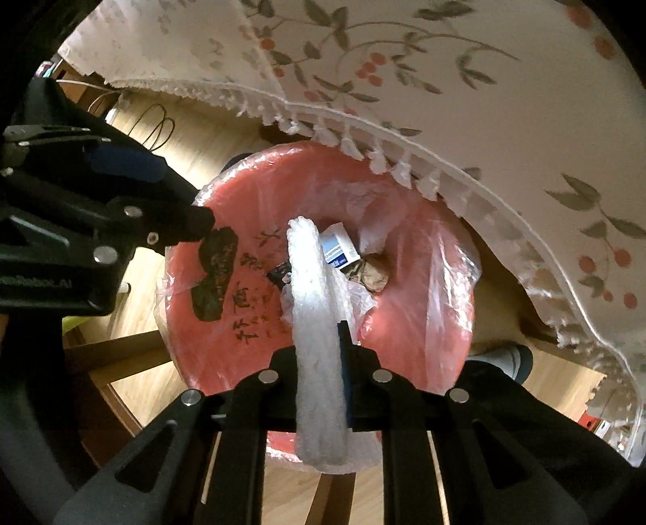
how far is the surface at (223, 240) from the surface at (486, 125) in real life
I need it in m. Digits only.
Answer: 0.275
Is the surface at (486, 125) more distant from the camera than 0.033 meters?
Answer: yes
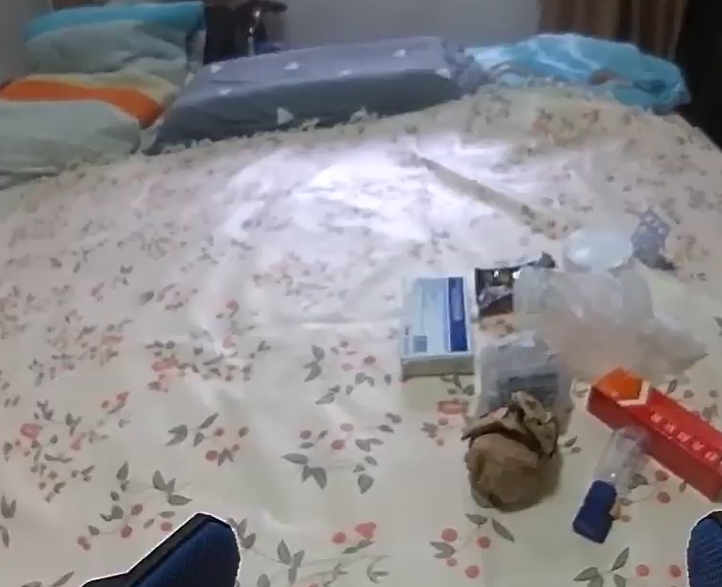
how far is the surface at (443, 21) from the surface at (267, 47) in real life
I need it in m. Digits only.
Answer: 0.720
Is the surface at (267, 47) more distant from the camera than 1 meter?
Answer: yes
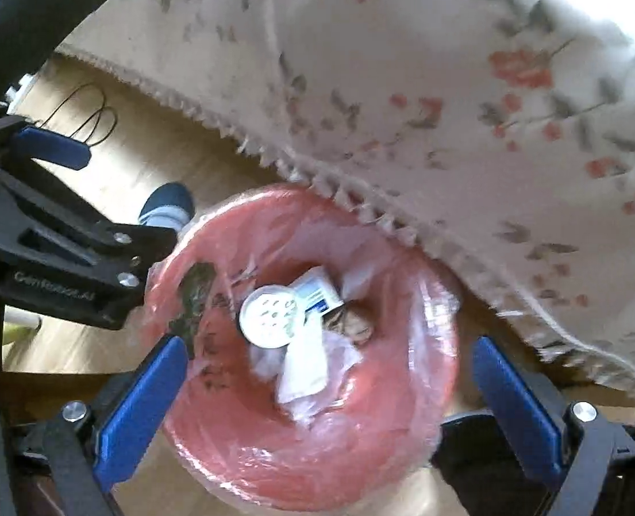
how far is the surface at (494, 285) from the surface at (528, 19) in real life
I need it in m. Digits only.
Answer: 0.202
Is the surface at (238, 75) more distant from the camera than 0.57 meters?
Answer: no
